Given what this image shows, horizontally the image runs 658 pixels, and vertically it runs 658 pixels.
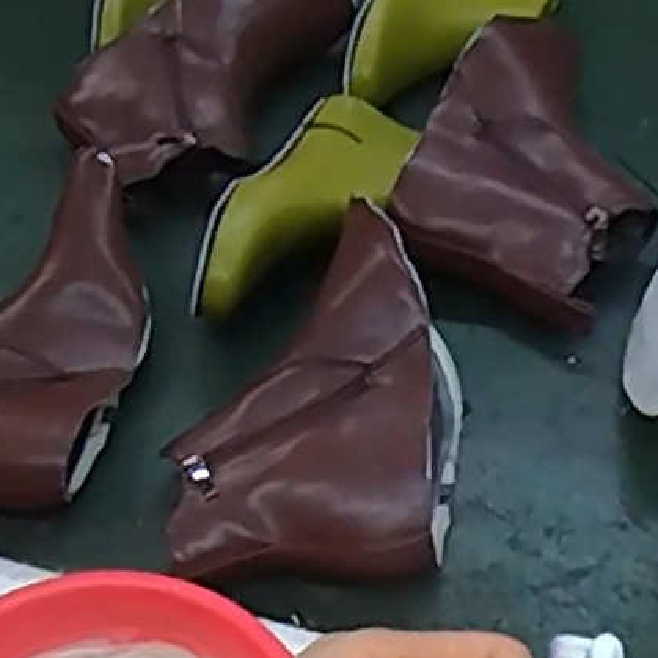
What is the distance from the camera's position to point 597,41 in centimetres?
93.3

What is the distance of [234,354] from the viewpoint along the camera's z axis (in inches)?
27.80

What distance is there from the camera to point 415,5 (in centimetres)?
87.7

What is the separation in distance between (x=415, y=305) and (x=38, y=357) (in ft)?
0.761

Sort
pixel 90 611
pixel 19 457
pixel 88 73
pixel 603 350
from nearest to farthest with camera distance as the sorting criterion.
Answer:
pixel 90 611 → pixel 19 457 → pixel 603 350 → pixel 88 73

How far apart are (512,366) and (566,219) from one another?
10.2 centimetres

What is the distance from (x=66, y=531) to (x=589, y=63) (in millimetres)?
547

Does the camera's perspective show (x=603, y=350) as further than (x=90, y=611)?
Yes

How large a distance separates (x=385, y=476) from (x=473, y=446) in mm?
92

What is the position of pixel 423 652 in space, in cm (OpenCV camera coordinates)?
(2.5, 8.5, 29.0)

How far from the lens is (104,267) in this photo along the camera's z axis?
0.708 metres

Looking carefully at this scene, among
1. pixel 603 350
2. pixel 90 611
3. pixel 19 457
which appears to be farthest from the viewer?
pixel 603 350

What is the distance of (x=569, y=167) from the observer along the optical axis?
0.740m

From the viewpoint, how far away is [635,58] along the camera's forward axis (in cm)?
90.9

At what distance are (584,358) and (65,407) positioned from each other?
31.5 centimetres

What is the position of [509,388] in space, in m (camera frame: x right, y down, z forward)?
(0.109, 0.036, 0.678)

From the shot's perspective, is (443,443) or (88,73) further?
(88,73)

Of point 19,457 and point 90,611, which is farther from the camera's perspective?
point 19,457

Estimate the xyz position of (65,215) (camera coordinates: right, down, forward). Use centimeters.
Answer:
(-16.5, -7.0, 71.0)

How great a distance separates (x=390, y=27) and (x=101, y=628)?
540 mm

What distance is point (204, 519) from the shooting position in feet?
1.897

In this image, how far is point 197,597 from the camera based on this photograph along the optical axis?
0.480 metres

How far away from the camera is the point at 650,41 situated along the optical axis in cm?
92.7
